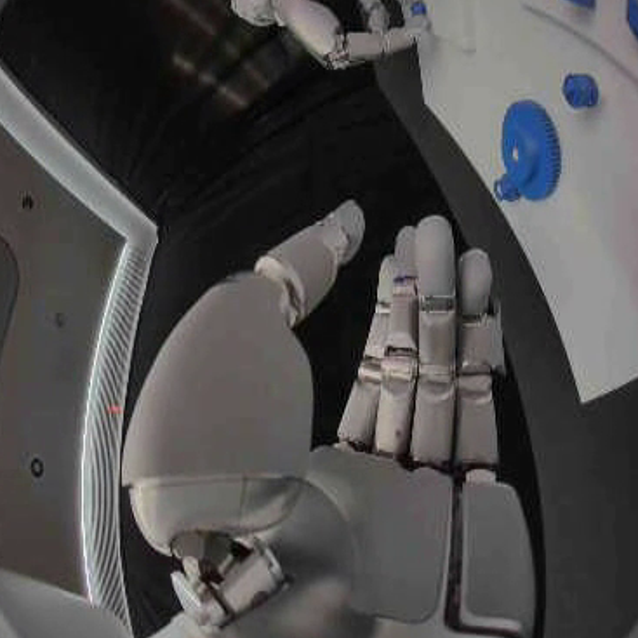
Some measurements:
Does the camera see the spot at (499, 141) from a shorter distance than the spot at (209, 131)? yep
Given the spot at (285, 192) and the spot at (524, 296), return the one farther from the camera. the spot at (285, 192)
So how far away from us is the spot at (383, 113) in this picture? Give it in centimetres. 89.8 centimeters
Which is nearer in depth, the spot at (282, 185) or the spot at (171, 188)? the spot at (282, 185)
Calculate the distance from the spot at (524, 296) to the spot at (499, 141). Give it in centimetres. 13.7 centimeters
